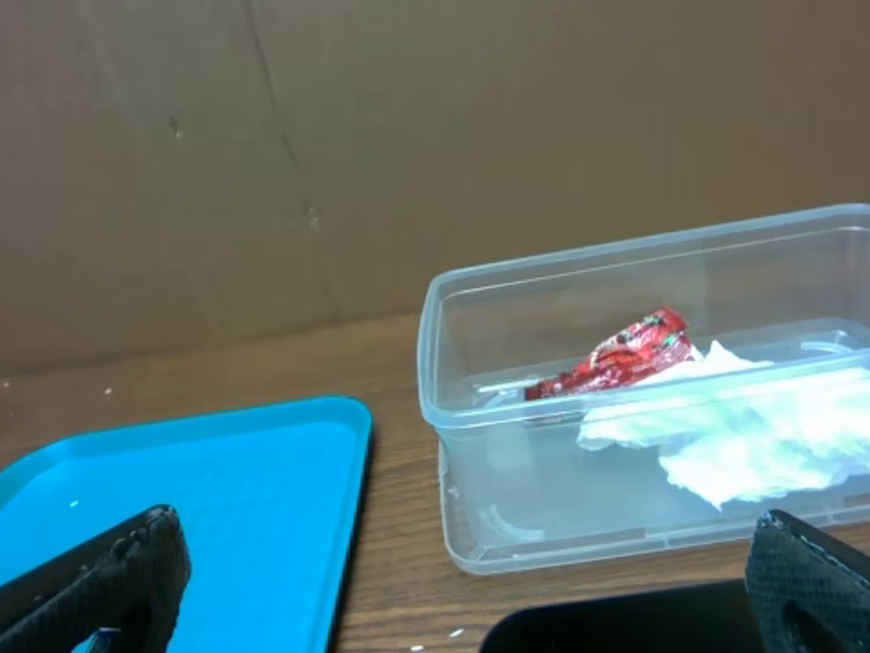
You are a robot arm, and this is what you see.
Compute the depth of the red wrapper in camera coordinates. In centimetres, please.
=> 41.3cm
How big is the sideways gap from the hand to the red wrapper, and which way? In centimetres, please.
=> right 12.7cm
